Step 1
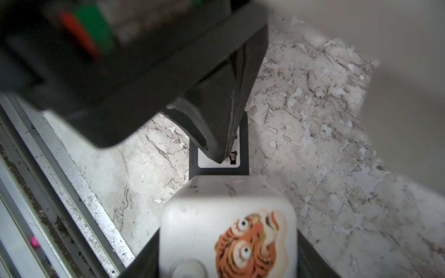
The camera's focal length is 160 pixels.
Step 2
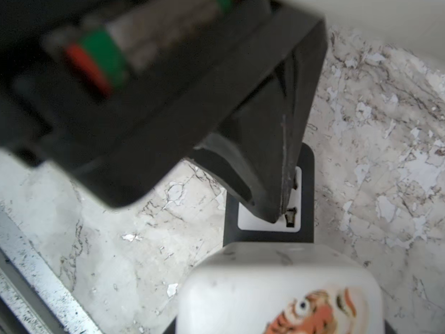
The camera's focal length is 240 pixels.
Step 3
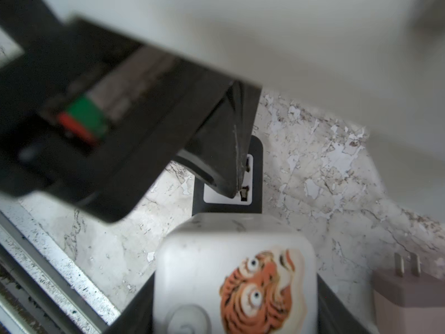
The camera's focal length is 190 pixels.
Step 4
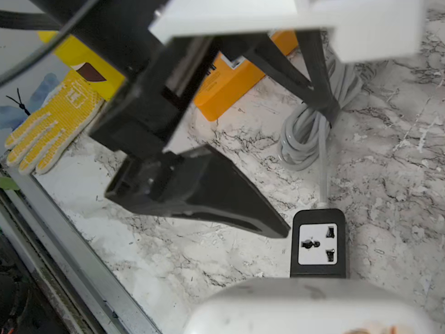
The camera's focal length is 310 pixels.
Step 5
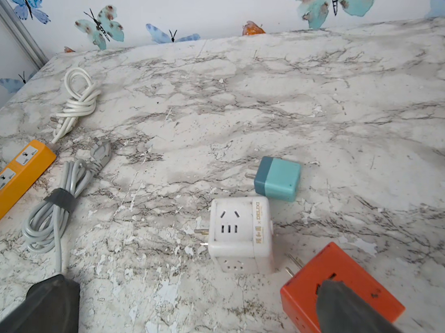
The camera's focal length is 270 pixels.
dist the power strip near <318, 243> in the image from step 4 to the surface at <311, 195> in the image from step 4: 2.6 inches
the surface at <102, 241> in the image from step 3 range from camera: 6.5 inches
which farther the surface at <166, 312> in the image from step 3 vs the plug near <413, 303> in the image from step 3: The plug near <413, 303> in the image from step 3
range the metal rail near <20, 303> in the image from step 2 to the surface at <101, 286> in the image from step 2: 2.5 inches
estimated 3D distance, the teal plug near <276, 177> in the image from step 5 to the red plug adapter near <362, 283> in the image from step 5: 5.2 inches
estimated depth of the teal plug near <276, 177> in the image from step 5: 13.0 inches
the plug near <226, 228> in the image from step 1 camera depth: 2.3 inches
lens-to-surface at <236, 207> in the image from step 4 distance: 4.9 inches
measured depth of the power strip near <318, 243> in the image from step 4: 10.0 inches
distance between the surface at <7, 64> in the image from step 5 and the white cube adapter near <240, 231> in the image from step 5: 32.7 inches
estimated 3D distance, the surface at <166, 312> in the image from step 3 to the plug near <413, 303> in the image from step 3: 7.0 inches
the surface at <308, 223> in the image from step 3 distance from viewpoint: 6.3 inches
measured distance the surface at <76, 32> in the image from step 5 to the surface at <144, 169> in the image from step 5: 20.8 inches
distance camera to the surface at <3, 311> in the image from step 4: 14.7 inches
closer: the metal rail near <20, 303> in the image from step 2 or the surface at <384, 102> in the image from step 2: The surface at <384, 102> in the image from step 2
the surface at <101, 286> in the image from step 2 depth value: 6.8 inches
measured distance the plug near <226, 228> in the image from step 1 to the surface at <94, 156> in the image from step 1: 6.8 inches
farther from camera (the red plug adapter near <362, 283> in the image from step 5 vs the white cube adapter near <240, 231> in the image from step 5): The white cube adapter
